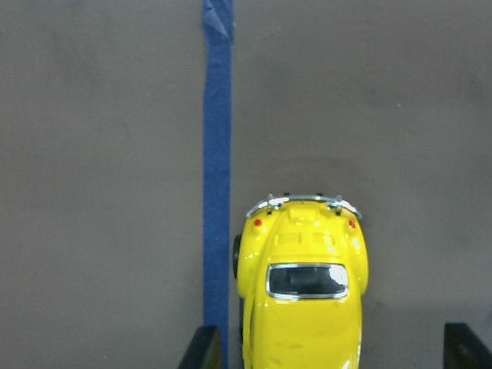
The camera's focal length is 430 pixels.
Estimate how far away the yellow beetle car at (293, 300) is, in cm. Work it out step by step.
True size: about 4.0 cm
Endpoints: (243, 300), (361, 300)
Size in pixels = 361 - 243 = 118 px
Distance = focal length * true size / size in pixels = 430 * 4.0 / 118 = 14.6 cm
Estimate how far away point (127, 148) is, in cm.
15.9
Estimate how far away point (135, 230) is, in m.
0.165
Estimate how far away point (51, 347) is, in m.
0.173
